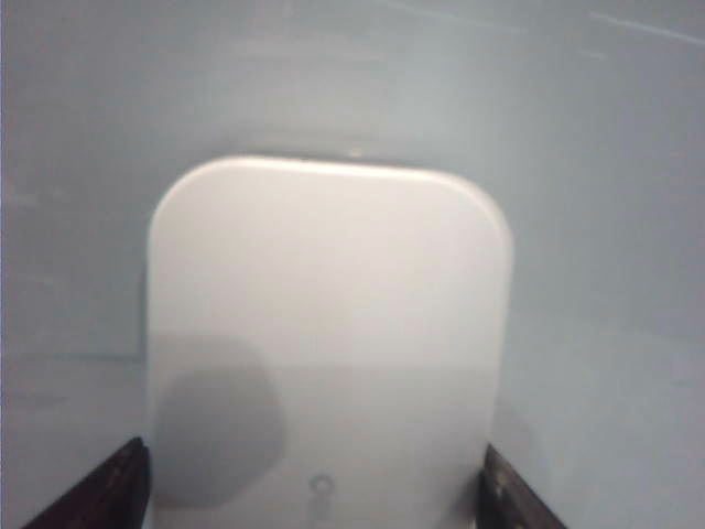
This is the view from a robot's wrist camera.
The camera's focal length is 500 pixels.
Which ways, and how much each, should the gripper shift so its fingertips land on the whiteboard eraser at pixel column 332, row 343? Round it.
right 0 centimeters, up 2 centimeters and forward 1 centimeter

